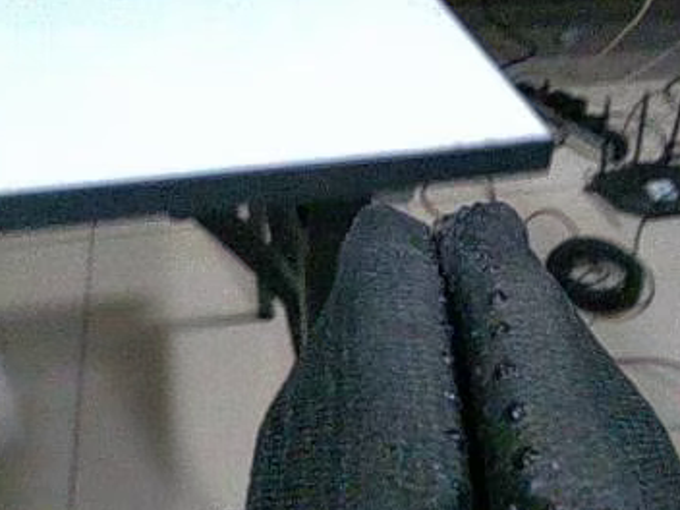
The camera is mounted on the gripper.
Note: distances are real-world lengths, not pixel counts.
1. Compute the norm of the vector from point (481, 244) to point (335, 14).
32.8 cm
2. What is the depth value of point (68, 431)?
102.9 cm
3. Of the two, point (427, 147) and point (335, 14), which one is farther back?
point (335, 14)
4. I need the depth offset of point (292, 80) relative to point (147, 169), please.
5.4 cm
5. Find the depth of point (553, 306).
7.4 cm
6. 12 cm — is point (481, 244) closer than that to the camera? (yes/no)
yes
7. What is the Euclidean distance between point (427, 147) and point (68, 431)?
86.3 cm
